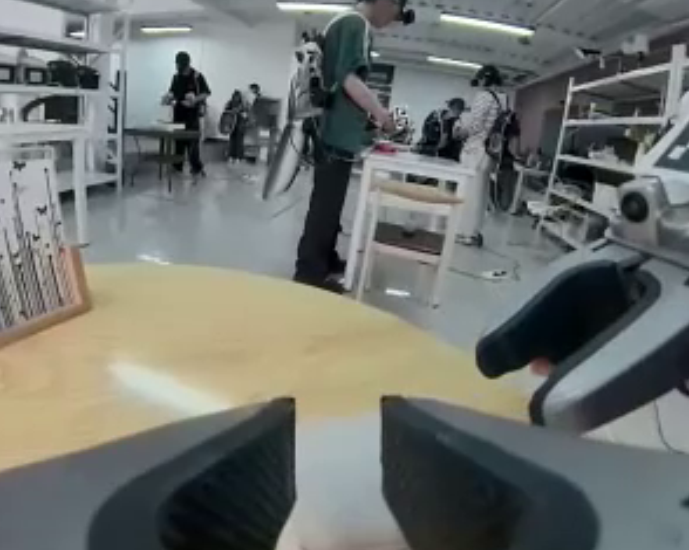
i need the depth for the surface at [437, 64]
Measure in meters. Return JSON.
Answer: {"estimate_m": 4.47}
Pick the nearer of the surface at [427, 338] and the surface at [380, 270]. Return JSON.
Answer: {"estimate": "surface at [427, 338]"}
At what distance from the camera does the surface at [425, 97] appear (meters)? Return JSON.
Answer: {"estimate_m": 4.62}
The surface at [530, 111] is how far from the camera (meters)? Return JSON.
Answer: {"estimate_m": 4.57}
